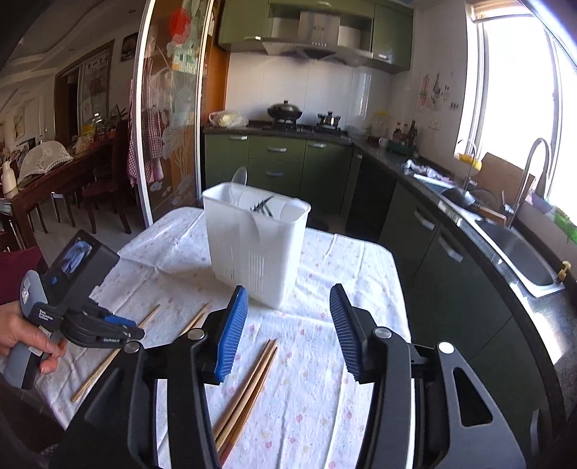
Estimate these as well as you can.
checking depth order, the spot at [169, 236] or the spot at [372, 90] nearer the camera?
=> spot at [169, 236]
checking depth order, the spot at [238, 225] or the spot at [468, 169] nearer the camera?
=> spot at [238, 225]
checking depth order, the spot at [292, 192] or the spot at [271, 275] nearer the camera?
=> spot at [271, 275]
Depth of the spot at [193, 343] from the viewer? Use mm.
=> 71
